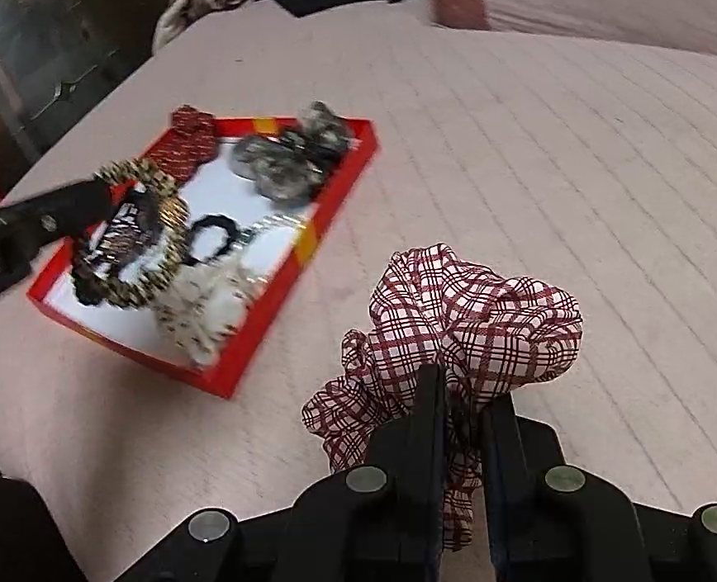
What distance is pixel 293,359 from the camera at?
Around 32.3 cm.
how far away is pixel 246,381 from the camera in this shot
It's about 32.2 cm away.
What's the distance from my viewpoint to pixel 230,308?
Its depth is about 30.7 cm.
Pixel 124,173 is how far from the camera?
Maybe 19.7 cm.
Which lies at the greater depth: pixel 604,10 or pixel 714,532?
It's pixel 604,10.
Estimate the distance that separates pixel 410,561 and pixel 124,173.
Just about 18.9 cm.
